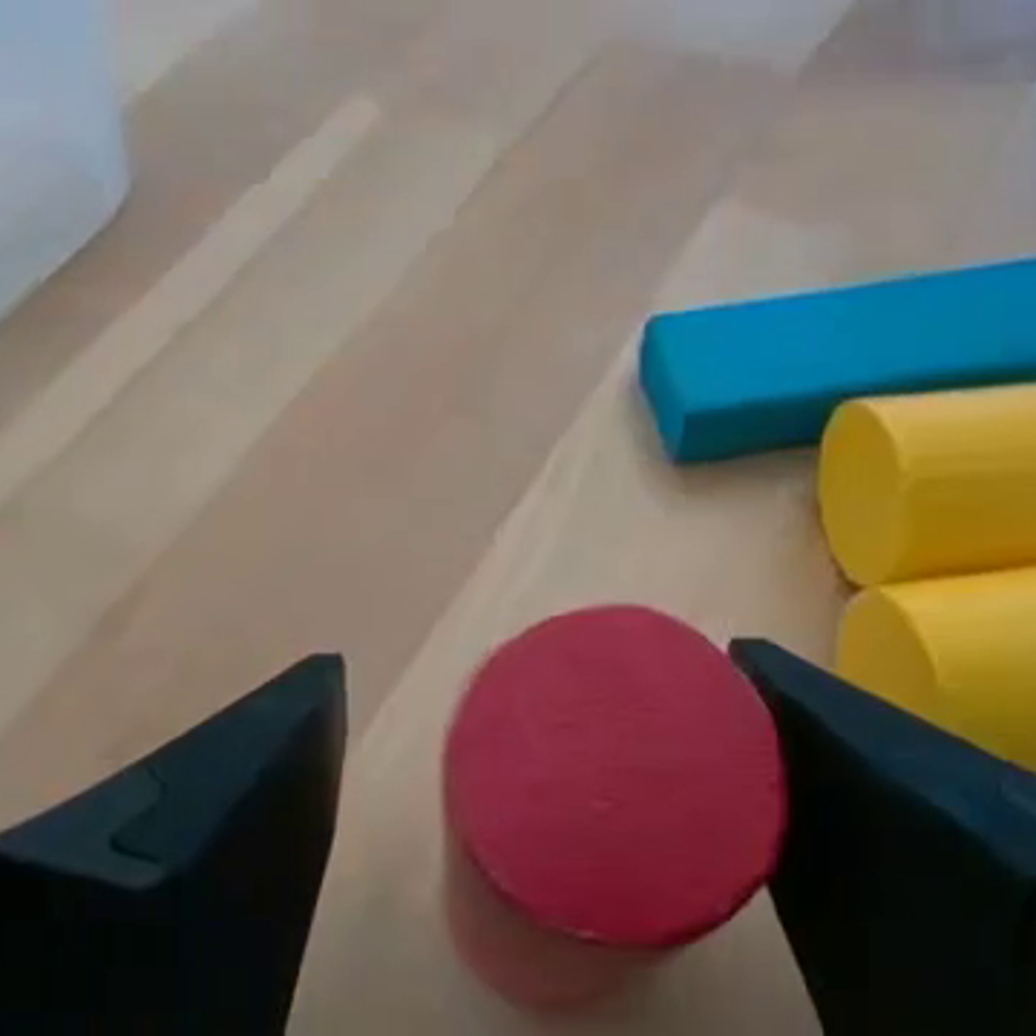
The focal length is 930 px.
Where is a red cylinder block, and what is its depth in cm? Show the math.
Location: (617, 781)
Opposite edges: (447, 810), (784, 801)
Apparent span = √((784 − 447)² + (810 − 801)²) = 337 px
Physical span ≈ 2.8 cm
Depth = focal length × physical span / apparent span = 930 × 2.8 / 337 = 7.7 cm
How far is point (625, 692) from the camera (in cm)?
8.3
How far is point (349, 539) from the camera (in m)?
0.164
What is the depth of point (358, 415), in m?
0.178
